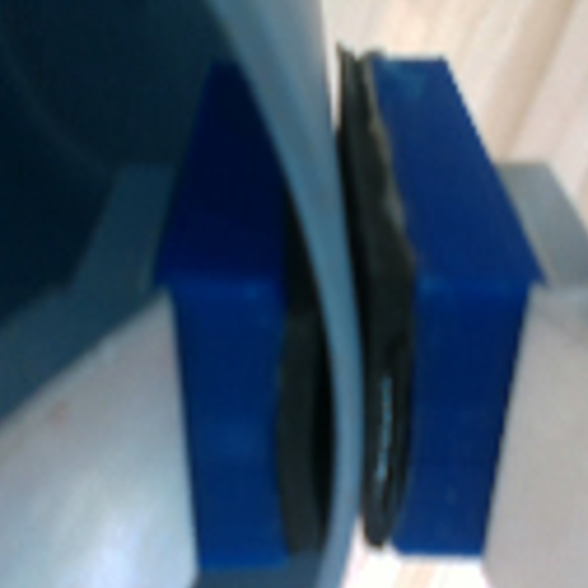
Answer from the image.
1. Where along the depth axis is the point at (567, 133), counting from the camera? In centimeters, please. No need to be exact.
roughly 46 cm
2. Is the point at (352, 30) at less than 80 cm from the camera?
yes
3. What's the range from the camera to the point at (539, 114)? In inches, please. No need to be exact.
roughly 18 in
